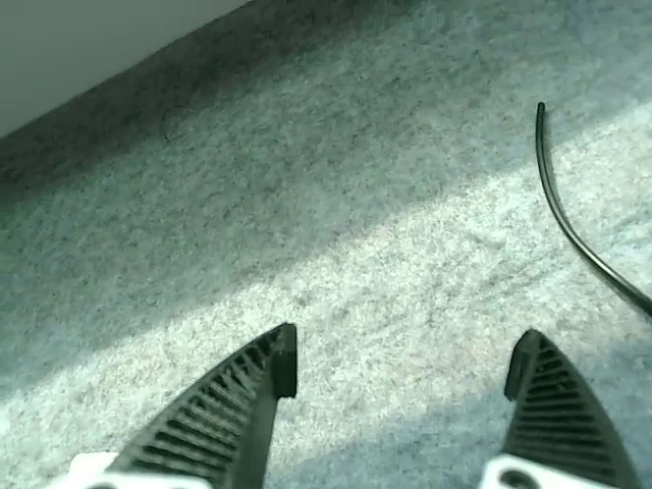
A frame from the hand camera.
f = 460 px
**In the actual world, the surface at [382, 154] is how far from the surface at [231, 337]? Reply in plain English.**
It comes to 11.4 cm.

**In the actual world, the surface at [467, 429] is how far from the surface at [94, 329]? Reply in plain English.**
It comes to 19.2 cm.

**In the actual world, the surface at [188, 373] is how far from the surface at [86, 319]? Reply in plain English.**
It comes to 8.0 cm.

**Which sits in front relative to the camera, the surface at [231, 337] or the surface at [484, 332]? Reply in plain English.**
The surface at [484, 332], by the look of it.

